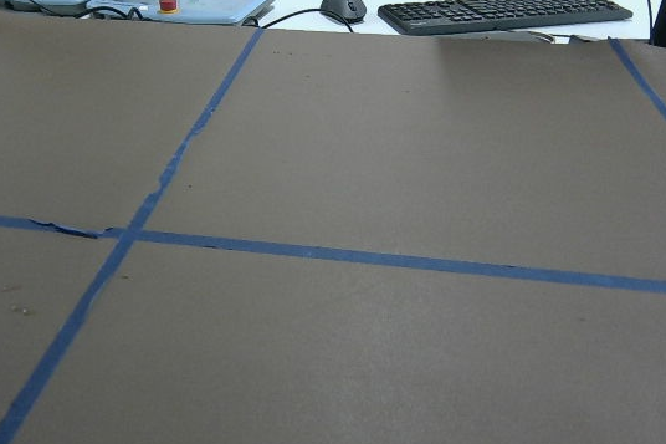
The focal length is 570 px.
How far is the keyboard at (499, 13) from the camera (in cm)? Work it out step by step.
True span ~ 43.6 cm
Edge pixels: (387, 21), (616, 5)
Span in the image = sqrt((616 - 387)**2 + (21 - 5)**2) = 230 px
Distance from the camera = focal length * true span / span in the image = 570 * 43.6 / 230 = 108.1 cm
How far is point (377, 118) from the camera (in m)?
0.50
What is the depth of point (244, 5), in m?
1.01
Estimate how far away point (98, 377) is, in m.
0.27
